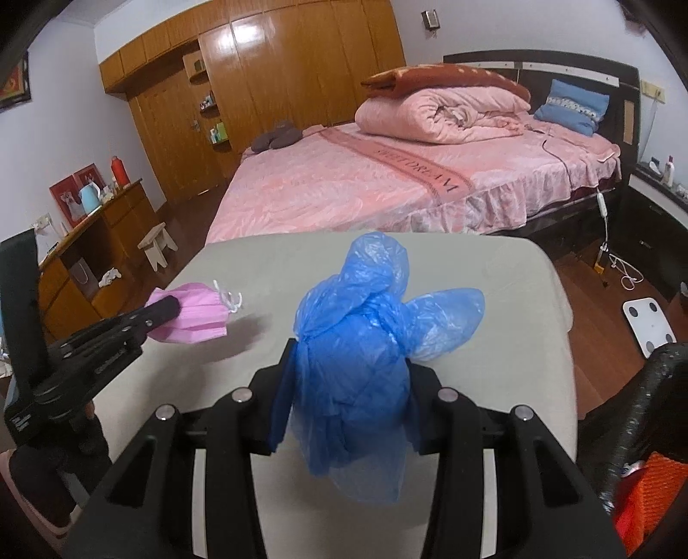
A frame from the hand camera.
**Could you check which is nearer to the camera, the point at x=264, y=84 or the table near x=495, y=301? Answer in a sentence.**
Comparing the point at x=264, y=84 and the table near x=495, y=301, the smaller distance from the camera belongs to the table near x=495, y=301.

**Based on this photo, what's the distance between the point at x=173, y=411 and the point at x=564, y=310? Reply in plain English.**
Straight-line distance, the point at x=173, y=411 to the point at x=564, y=310: 0.40 metres.

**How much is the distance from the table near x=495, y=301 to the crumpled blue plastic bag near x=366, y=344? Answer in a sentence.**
From the table near x=495, y=301 to the crumpled blue plastic bag near x=366, y=344 it is 0.19 metres.

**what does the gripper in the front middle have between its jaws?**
it's holding a crumpled blue plastic bag.

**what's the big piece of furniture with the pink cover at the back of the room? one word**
bed

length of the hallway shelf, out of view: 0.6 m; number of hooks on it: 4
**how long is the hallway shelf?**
0.6 m long

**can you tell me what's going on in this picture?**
a gripper holds a crumpled blue plastic bag over a pale surface in a bedroom, with another gripper holding a pink face mask on the left and a pink bed behind.

